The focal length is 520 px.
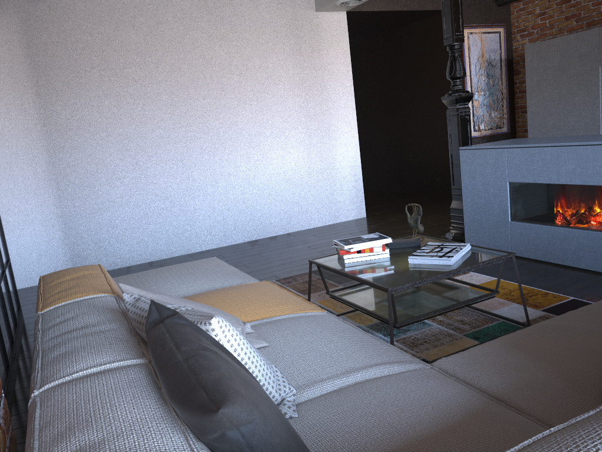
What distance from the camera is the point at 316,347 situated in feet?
5.56

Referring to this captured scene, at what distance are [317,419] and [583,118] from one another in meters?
5.62

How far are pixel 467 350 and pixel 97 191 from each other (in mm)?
4289

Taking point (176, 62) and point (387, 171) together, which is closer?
point (176, 62)

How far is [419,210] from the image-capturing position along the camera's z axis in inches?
120

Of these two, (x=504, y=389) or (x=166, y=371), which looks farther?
(x=504, y=389)

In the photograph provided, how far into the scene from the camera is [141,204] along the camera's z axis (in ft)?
17.3

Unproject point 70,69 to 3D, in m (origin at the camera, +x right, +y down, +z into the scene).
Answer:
(-2.14, -1.48, 4.84)

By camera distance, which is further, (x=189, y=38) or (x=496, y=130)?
(x=496, y=130)

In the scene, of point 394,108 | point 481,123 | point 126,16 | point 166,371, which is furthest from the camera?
point 394,108

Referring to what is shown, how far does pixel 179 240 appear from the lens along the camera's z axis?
5468mm

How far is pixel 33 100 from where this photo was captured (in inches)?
187

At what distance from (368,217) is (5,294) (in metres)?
4.11

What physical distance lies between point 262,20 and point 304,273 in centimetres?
299

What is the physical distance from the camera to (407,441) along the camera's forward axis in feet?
3.74

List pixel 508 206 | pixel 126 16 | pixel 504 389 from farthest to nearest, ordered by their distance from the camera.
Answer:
pixel 126 16 → pixel 508 206 → pixel 504 389

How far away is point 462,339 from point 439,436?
4.99ft

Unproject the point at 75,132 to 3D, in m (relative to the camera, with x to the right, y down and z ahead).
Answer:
(-2.13, -0.92, 4.92)

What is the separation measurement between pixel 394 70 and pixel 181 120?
3832 mm

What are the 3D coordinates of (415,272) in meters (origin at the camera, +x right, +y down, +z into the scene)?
(0.54, 0.20, 2.44)

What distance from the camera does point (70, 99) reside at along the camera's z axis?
4872mm

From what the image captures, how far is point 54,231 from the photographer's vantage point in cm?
494

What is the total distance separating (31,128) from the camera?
4761mm
